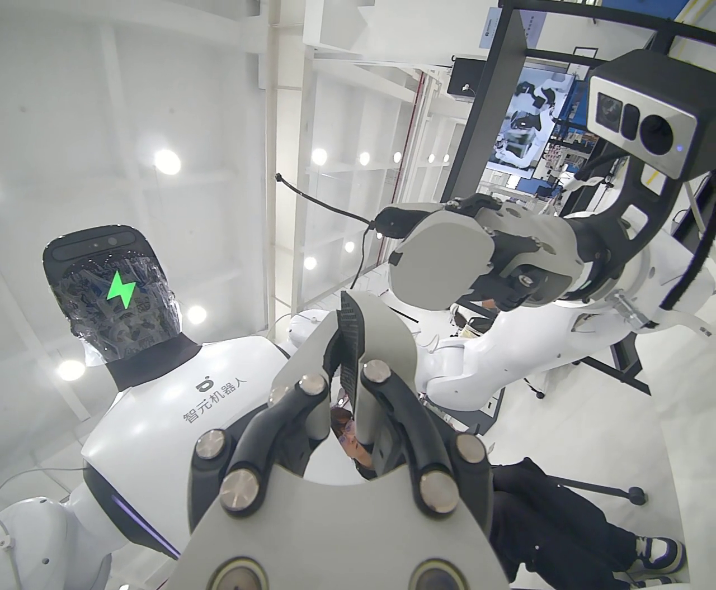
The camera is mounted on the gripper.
For the spot at (x=191, y=231) and the spot at (x=93, y=219), whose distance to the camera is larger?
Answer:
spot at (x=191, y=231)
how far between the spot at (x=191, y=231) and the spot at (x=281, y=117)
In m, please. Digits only.
Answer:
1.5
What's the camera depth reading for the spot at (x=230, y=209)? In m, please. Digits only.
Answer:
3.1
Could you estimate how far the spot at (x=386, y=185) is from the camera? In m, please. Digits only.
Answer:
4.7
